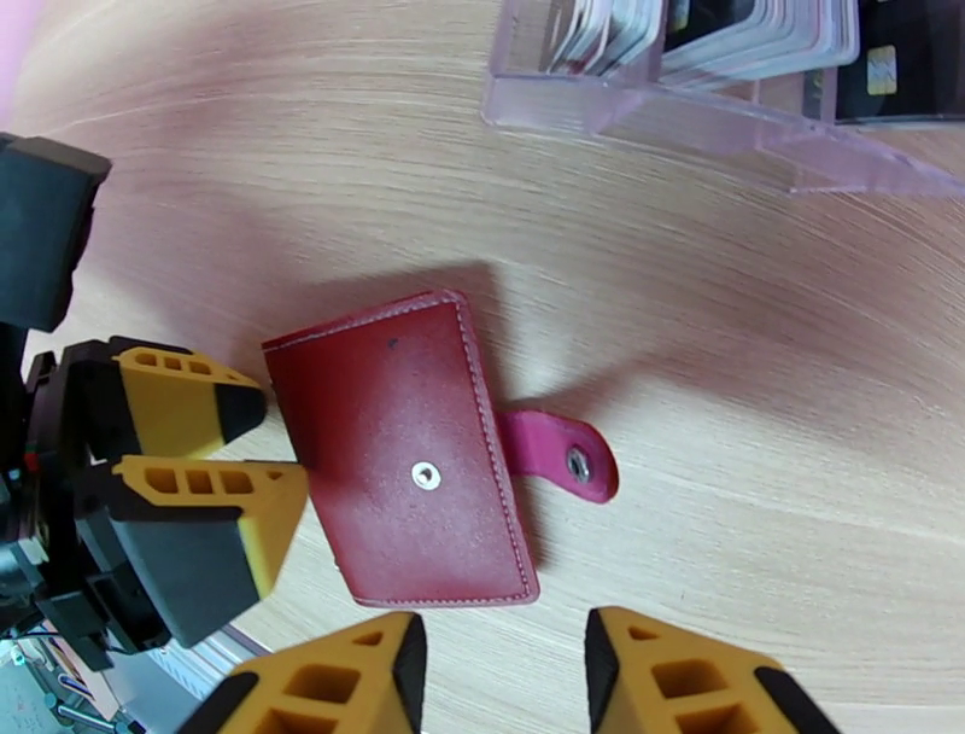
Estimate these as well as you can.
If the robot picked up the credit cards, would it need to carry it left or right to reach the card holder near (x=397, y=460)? left
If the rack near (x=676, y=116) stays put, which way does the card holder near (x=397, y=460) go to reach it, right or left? right
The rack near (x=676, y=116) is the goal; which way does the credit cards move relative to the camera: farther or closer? farther
